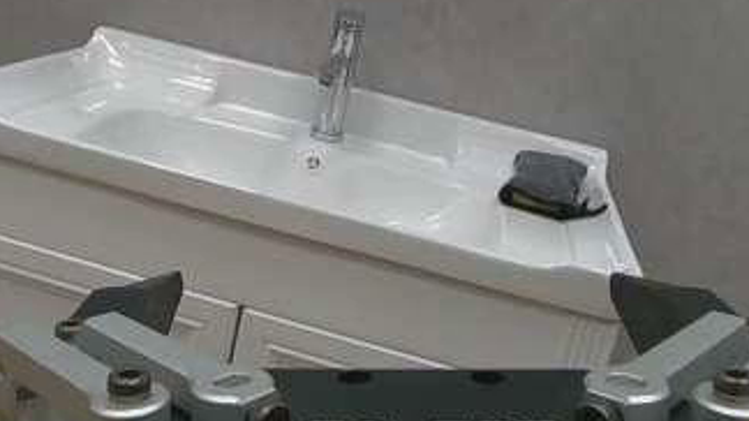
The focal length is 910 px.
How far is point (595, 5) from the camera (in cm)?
130.9
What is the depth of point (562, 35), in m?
1.323
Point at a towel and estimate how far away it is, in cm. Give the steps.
Pixel: (553, 183)
Opposite edges: (511, 173), (606, 200)
Size in pixels = sqrt((606 - 511)**2 + (200 - 173)**2) = 99 px
True size ~ 12.8 cm
Depth = focal length * true size / size in pixels = 910 * 12.8 / 99 = 117.7 cm
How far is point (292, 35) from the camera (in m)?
1.387
